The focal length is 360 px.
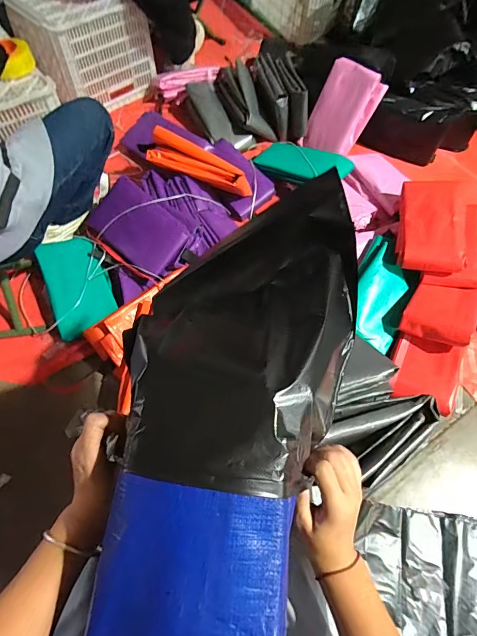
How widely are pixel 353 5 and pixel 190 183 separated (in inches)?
36.07

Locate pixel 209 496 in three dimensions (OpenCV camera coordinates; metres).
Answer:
(-0.023, 0.143, 0.292)

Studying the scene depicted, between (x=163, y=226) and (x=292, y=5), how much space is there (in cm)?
138.5

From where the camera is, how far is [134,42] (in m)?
1.37

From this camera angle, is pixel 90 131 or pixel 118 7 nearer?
pixel 90 131

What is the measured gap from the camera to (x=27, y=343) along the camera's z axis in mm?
995

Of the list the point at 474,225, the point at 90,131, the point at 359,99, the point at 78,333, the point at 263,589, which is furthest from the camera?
the point at 359,99

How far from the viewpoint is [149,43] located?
141.2 centimetres

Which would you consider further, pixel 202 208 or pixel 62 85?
pixel 62 85

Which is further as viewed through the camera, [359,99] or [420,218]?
[359,99]

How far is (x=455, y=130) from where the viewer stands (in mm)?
1394

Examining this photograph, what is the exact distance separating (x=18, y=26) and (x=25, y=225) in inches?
43.32

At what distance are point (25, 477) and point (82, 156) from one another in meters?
0.79

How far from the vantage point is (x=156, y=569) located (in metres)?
0.28

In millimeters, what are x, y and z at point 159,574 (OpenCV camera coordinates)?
(-61, 198, 280)

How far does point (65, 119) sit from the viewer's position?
0.82m

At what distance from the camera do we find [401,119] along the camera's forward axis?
130.9 centimetres

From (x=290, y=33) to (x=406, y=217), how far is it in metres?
1.23

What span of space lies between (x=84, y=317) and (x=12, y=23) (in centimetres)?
116.8

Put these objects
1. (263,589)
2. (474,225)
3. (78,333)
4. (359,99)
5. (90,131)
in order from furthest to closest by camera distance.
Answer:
(359,99), (474,225), (78,333), (90,131), (263,589)

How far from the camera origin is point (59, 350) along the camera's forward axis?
0.97 m

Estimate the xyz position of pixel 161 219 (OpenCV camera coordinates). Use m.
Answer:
(-0.203, -0.261, 0.965)

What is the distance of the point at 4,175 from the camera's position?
0.68 meters
